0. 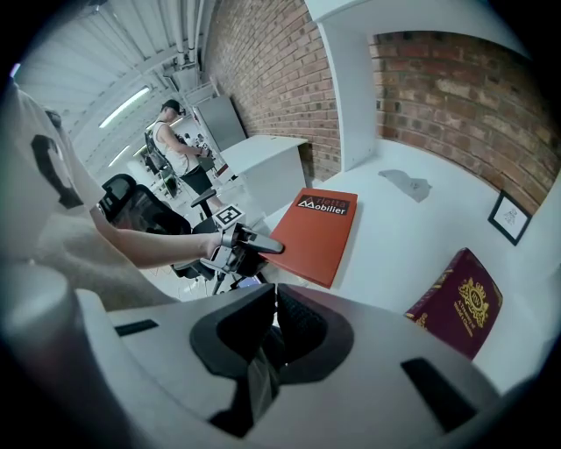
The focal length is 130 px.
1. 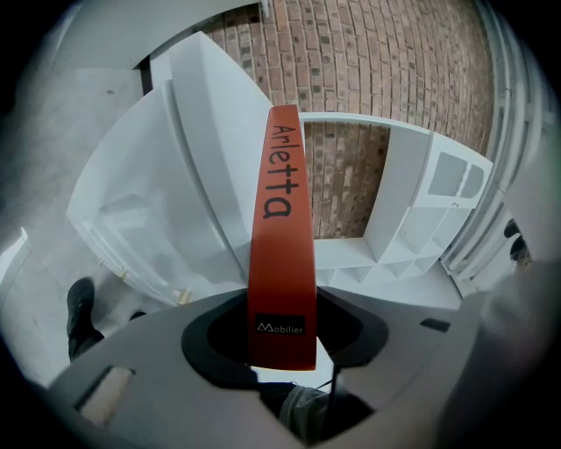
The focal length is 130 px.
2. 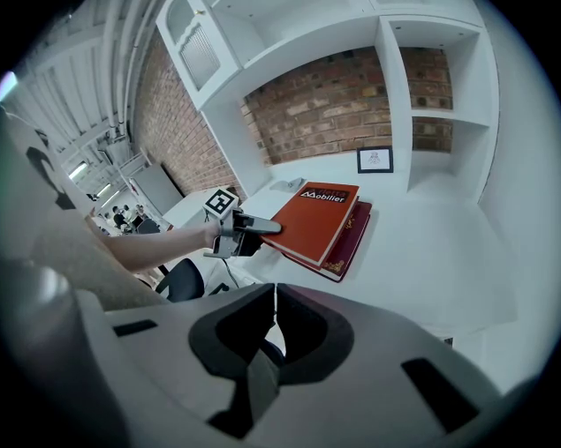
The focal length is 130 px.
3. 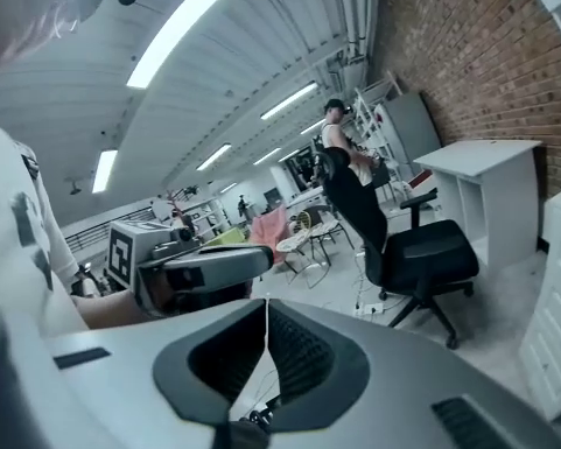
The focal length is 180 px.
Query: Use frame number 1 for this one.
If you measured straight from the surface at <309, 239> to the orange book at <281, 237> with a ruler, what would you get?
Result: 0.7 inches
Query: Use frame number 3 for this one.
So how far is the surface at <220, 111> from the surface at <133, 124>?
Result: Looks like 59.7 inches.
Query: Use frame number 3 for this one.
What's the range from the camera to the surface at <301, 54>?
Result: About 83.4 inches.
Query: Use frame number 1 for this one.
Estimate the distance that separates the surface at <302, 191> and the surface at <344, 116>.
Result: They're about 14.0 inches apart.
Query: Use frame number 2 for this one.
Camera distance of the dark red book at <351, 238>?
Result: I'd say 10.6 inches.
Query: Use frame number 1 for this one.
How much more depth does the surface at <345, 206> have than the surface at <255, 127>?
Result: 27.9 inches, approximately.
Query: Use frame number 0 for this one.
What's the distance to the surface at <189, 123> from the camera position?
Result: About 108.8 inches.
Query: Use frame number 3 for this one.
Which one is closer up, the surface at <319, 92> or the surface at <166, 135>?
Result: The surface at <166, 135> is nearer the lens.
